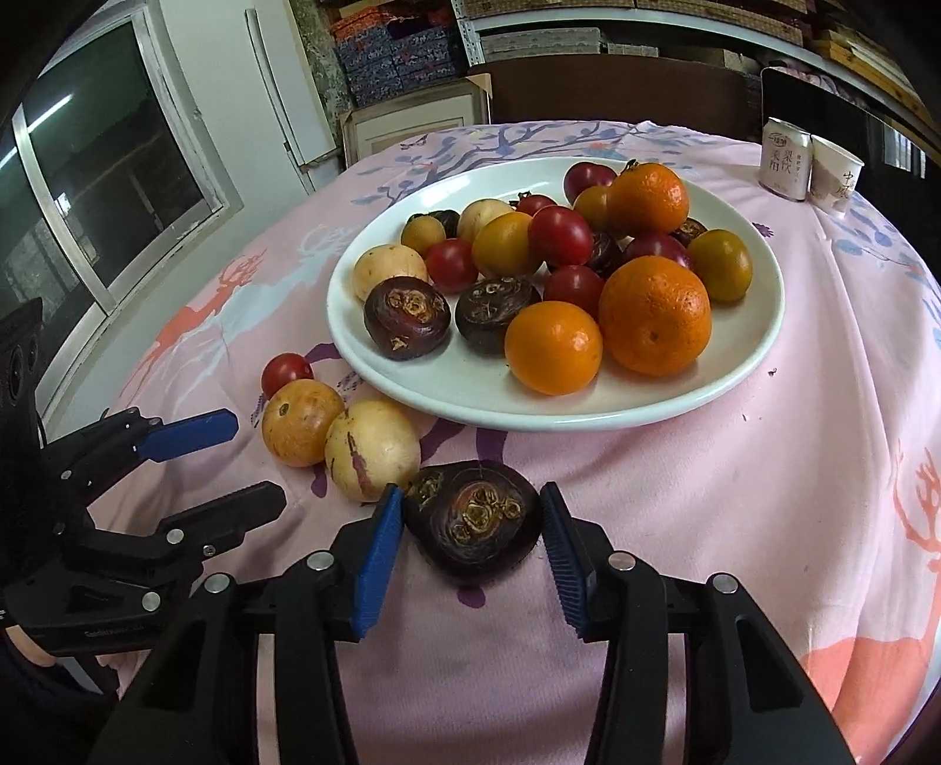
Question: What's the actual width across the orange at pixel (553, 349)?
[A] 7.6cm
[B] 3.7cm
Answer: B

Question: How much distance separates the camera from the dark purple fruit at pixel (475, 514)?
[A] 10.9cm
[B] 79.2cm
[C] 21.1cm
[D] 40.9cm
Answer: A

